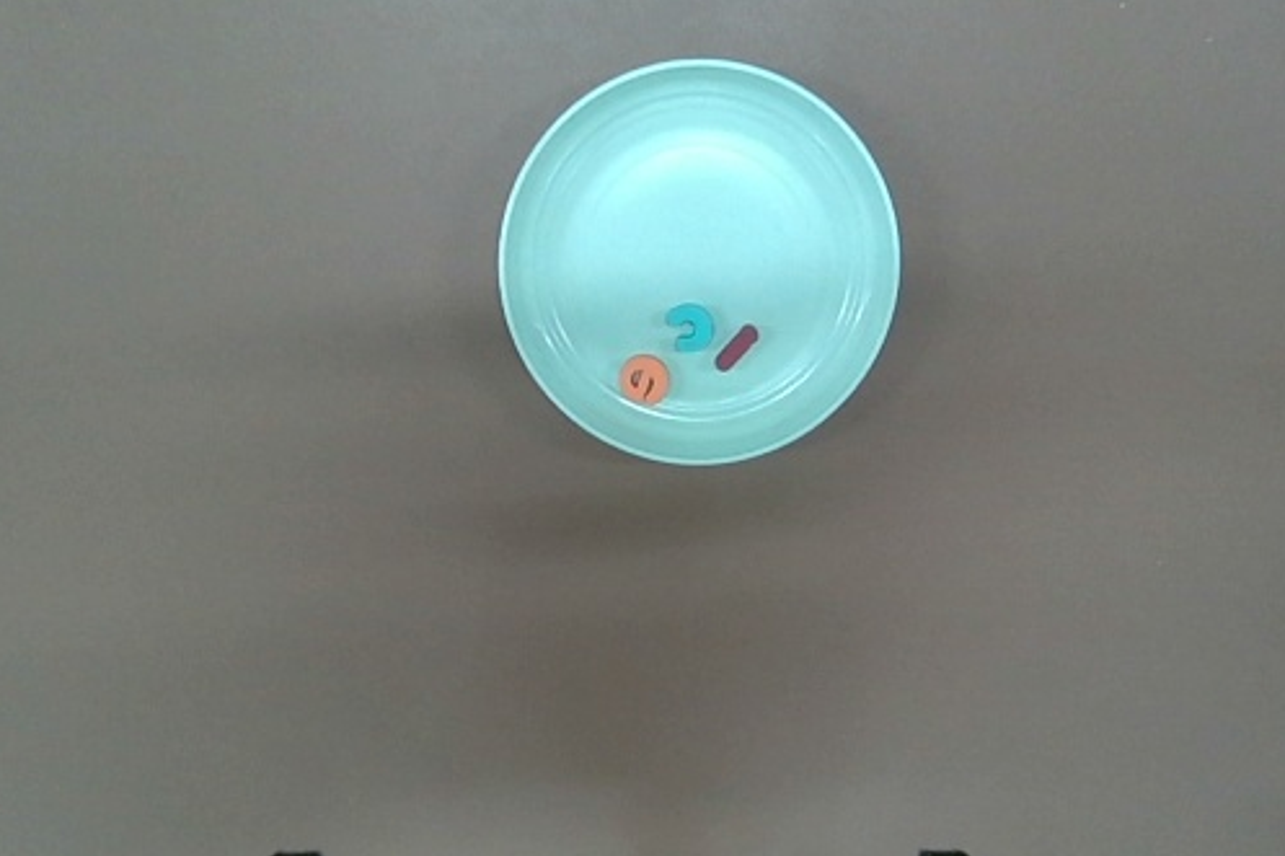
Let's figure out how wide the green plate seen at x=629, y=200 is. In m, please.
Around 0.197 m
Let me know the depth of the green plate seen at x=629, y=200. In m, please.
Around 0.499 m
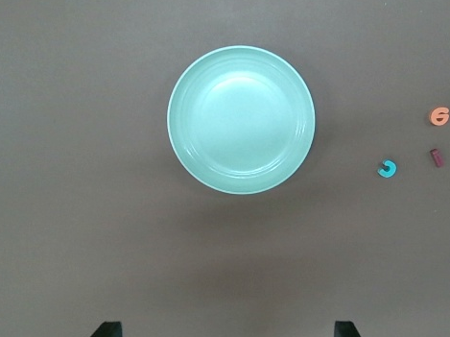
Let me know the depth of the green plate seen at x=241, y=119. In m, please.
Around 0.515 m
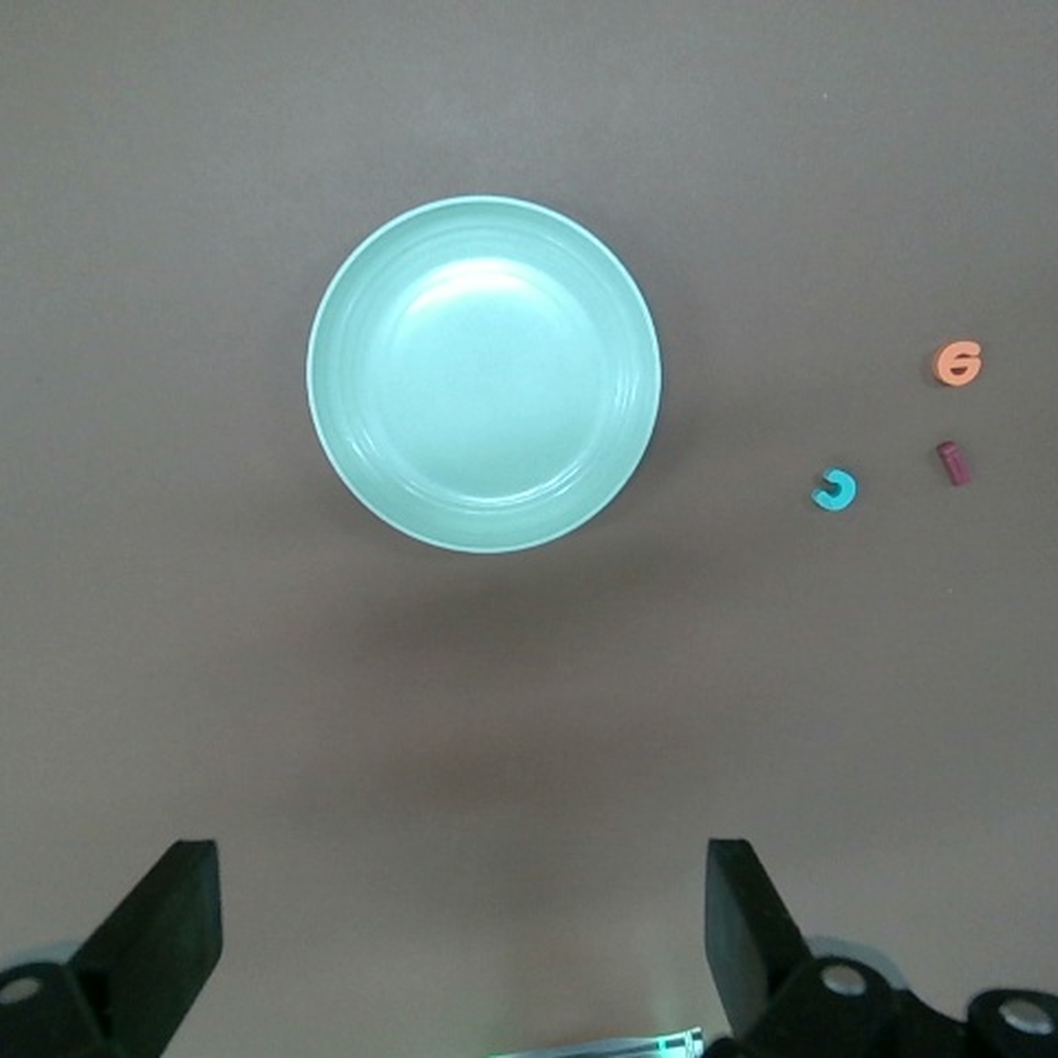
Let me know the depth of the green plate seen at x=483, y=375. In m, please.
Around 0.496 m
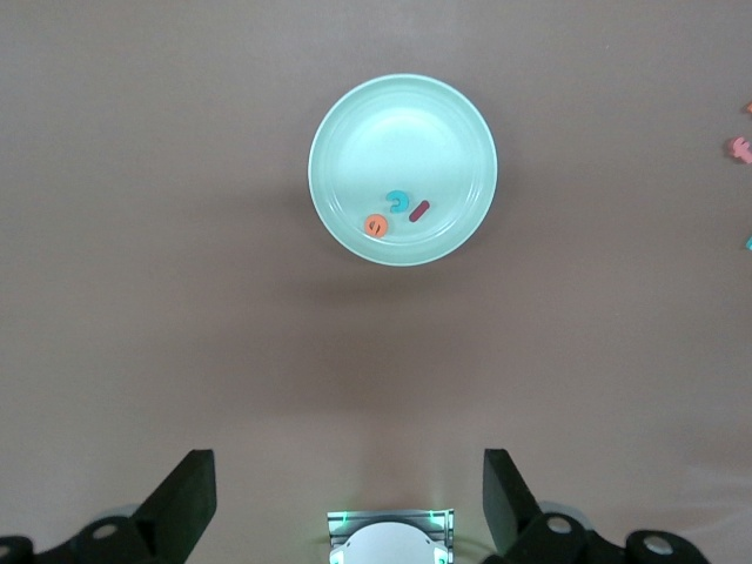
Let me know the depth of the green plate seen at x=354, y=123. In m, please.
Around 0.474 m
